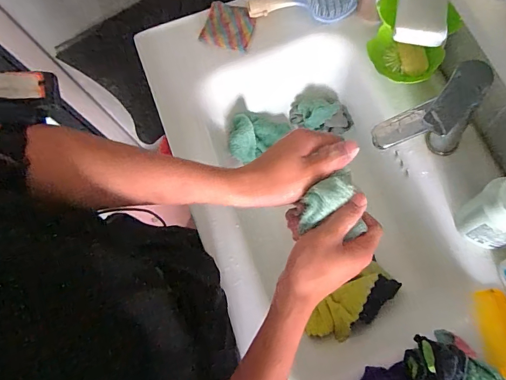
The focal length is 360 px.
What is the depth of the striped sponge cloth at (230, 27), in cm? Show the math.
Endpoints: (205, 21), (253, 34)
Physical size ≈ 8.9 cm
Apparent size = sqrt((253 - 205)^2 + (34 - 21)^2) = 50 px
Distance from the camera = focal length * physical size / apparent size = 360 * 8.9 / 50 = 64.1 cm
